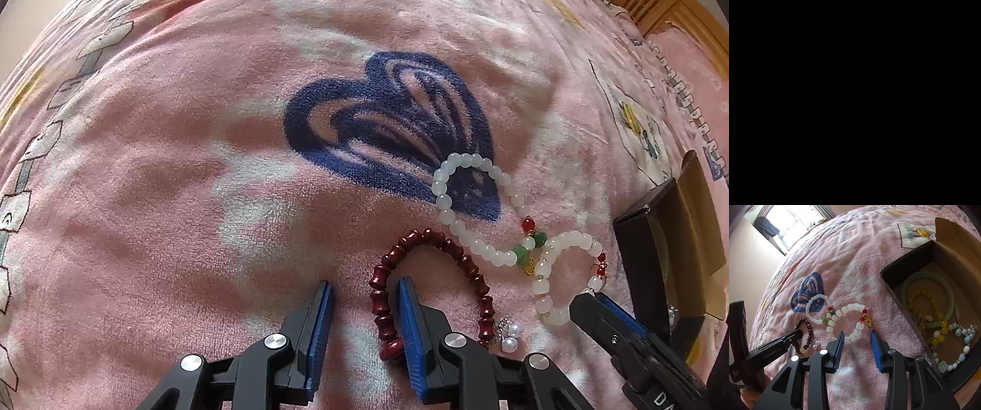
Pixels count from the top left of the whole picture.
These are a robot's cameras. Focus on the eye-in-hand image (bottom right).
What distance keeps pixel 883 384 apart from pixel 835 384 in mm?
65

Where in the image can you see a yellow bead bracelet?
(938,314)

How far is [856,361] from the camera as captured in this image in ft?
0.353

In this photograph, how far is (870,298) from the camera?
0.134 metres

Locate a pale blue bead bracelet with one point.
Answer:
(963, 348)

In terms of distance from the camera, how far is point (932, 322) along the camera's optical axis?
8.0cm

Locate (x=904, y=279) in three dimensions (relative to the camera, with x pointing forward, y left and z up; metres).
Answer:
(0.111, -0.063, 0.038)

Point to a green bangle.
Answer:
(949, 293)

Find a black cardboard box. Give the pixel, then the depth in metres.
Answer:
[896,271], 0.098 metres

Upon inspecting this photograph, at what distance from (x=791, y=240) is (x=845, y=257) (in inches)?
121.42

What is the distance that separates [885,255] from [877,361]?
0.156 metres

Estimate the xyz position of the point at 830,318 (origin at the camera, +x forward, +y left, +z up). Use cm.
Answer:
(15.4, 4.2, -1.6)

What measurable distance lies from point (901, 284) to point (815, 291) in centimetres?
16.8

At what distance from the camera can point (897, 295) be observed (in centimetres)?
11.6

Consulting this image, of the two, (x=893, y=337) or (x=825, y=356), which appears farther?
(x=893, y=337)

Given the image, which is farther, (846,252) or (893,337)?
(846,252)

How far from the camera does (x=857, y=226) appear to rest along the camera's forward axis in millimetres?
271

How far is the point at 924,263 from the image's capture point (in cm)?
10.1

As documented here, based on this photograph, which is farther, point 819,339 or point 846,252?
point 846,252

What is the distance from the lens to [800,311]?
0.620 feet

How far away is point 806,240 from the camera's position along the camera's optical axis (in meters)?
0.600
